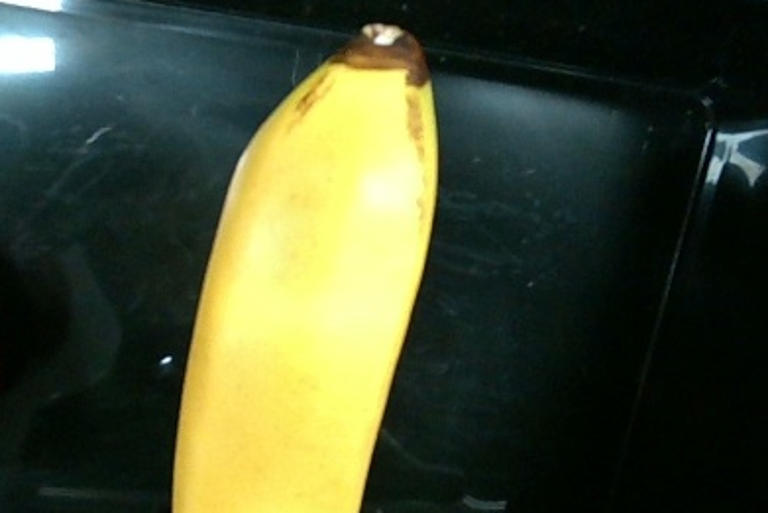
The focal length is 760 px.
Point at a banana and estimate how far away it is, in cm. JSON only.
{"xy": [327, 221], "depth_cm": 12.2}
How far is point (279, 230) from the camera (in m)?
0.123
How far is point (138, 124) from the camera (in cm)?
22.3
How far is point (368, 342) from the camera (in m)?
0.128
